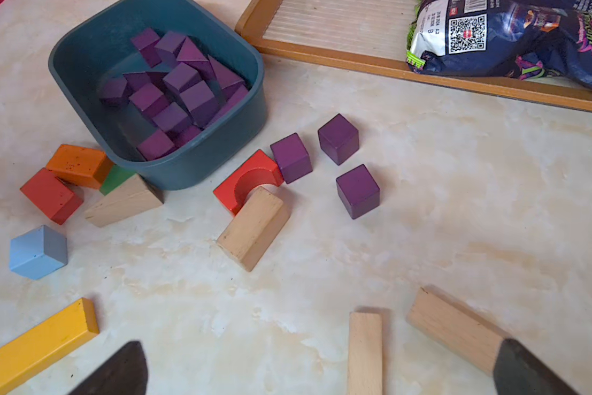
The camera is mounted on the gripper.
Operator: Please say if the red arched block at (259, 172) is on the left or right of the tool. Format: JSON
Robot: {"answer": "left"}
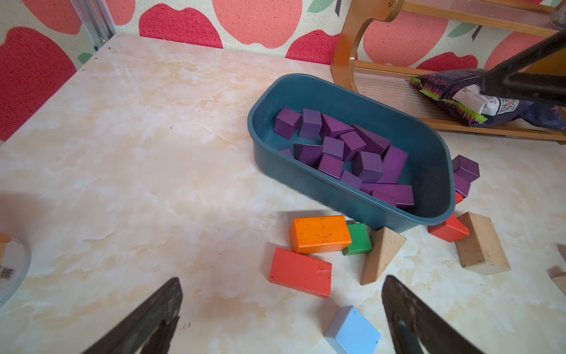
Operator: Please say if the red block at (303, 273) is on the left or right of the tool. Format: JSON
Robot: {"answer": "right"}
